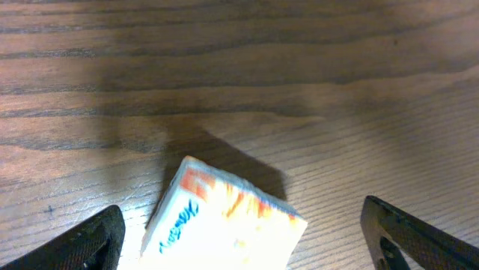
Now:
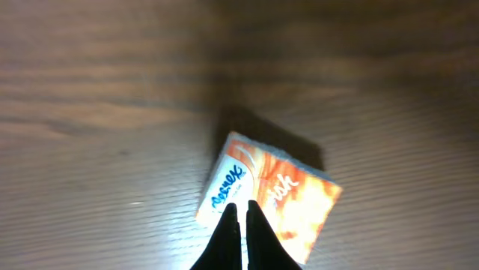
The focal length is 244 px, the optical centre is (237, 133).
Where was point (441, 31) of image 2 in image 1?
[396, 57]
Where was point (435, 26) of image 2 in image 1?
[392, 52]
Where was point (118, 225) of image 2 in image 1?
out of view
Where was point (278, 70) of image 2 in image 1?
[239, 97]
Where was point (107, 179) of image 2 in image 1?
[22, 245]
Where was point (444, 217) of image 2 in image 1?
hidden
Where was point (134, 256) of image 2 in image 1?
out of view
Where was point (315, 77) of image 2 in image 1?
[279, 105]
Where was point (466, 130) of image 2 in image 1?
[418, 153]
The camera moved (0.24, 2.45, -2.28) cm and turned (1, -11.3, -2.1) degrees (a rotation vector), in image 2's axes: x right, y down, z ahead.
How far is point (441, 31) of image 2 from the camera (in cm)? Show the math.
Same point in image 1: (396, 57)
Lens distortion: small
With the camera's turn undone = (396, 57) rotated by (-1, 11.3, 2.1) degrees = (478, 57)
Disparity in x = 478 - 441 = 37 px
Pixels from centre = 478 - 237 = 241 px
Depth = (focal length * move right - pixels from centre * move ahead) / disparity = (244 * 0.24 - 241 * (-2.28)) / 37 = (58.56 - (-549.48)) / 37 = 608.04 / 37 = 16.4 cm
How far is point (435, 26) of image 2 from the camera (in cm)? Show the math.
Same point in image 1: (392, 52)
Lens distortion: small
With the camera's turn undone = (392, 52) rotated by (-1, 11.3, 2.1) degrees = (473, 51)
Disparity in x = 473 - 435 = 38 px
Pixels from centre = 473 - 237 = 236 px
Depth = (focal length * move right - pixels from centre * move ahead) / disparity = (244 * 0.24 - 236 * (-2.28)) / 38 = (58.56 - (-538.08)) / 38 = 596.64 / 38 = 15.7 cm
